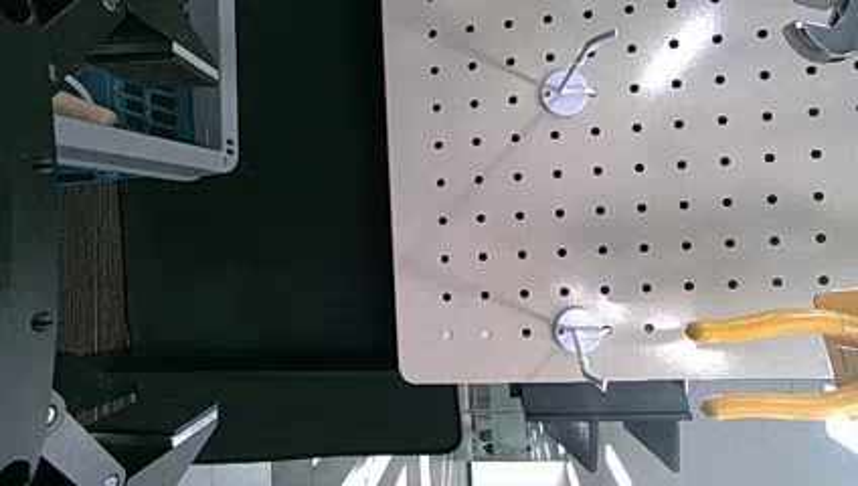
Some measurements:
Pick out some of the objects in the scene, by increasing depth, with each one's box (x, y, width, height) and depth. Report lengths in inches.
1. yellow-handled pliers: [686, 308, 172, 113], 8.3 in
2. white pegboard: [384, 0, 474, 383], 12.1 in
3. metal hook: [554, 308, 59, 85], 12.4 in

